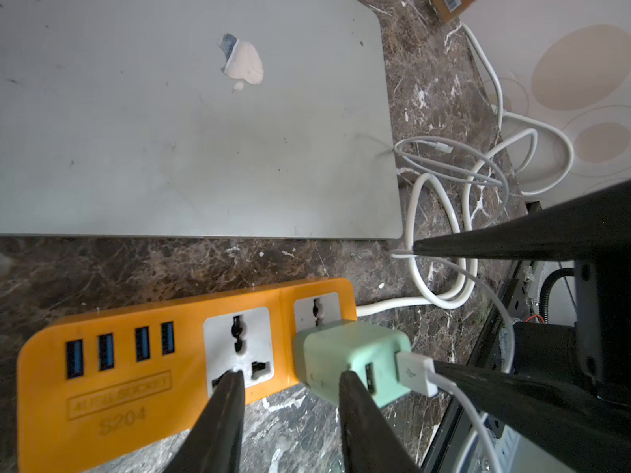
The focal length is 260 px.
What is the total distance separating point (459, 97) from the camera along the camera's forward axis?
39.7cm

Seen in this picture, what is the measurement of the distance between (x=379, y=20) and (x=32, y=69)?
1.033 feet

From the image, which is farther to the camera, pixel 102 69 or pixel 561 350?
pixel 561 350

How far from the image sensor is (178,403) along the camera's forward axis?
0.105 m

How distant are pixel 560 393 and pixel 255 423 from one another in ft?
0.498

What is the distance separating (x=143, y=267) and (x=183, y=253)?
0.067 feet

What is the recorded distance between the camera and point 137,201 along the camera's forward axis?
0.120m

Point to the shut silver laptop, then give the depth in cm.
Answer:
(159, 123), 13.0 cm

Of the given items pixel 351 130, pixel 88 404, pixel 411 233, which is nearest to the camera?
pixel 88 404

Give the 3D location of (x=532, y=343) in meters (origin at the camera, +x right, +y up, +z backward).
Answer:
(0.245, -0.114, -0.329)

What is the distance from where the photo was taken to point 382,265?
0.805 feet

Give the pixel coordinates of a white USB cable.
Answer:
[415, 371]

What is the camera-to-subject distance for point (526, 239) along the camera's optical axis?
113mm

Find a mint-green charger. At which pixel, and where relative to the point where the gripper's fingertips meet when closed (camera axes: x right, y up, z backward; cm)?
(340, 347), offset (2.0, 0.5, -2.2)

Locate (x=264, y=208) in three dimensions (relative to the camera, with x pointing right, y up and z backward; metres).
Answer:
(-0.032, 0.016, -0.163)

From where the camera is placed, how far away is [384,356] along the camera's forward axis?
0.393ft

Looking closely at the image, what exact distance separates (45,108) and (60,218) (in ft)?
0.147

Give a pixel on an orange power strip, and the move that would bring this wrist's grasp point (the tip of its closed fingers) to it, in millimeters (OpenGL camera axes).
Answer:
[120, 389], offset (-65, -4, 1)

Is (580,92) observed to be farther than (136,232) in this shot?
Yes

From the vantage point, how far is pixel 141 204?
0.396ft

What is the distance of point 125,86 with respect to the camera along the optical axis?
12.2 cm
